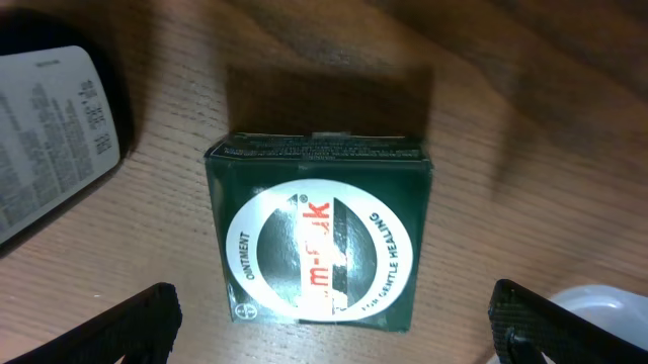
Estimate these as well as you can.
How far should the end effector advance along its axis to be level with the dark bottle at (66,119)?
0.008 meters
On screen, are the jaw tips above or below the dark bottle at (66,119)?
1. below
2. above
1
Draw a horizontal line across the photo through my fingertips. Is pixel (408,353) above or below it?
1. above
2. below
2
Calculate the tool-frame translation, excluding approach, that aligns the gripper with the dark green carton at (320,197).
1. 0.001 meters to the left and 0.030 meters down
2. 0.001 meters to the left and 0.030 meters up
2
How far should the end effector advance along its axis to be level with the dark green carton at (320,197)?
0.006 meters
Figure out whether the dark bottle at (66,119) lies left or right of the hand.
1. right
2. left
2
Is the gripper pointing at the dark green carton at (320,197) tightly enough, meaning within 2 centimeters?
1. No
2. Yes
1
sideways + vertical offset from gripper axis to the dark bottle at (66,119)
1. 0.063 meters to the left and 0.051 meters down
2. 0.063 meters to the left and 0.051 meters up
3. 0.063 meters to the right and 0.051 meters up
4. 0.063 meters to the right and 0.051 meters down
2
